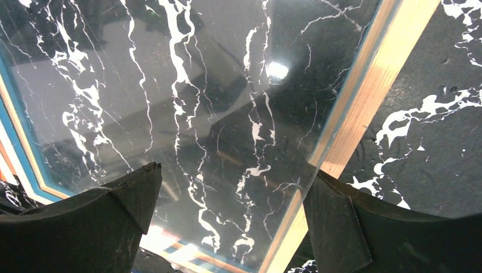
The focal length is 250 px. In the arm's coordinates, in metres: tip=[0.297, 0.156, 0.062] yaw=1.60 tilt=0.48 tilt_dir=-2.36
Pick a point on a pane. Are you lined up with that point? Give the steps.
Pane: pixel (191, 85)
Going straight down, the gripper lands at: (251, 131)
Offset right in the picture ≈ -0.047 m
Offset up in the picture ≈ 0.031 m
Picture right, in the arm's axes = (cos(yaw), sin(yaw)) = (cos(1.60), sin(1.60)) = (-0.029, 1.000)
Picture up, in the arm's axes = (-sin(yaw), cos(yaw)) = (-1.000, -0.029)
Move = offset right × picture right + offset up × picture up = -0.047 × (-0.029, 1.000) + 0.031 × (-1.000, -0.029) = (-0.030, -0.048) m
New position = tip + move = (0.297, 0.156) + (-0.030, -0.048) = (0.267, 0.108) m
Length of the move = √((-0.030)² + (-0.048)²) = 0.057 m
Lined up (within 0.02 m)? 0.057 ≥ 0.02, so no
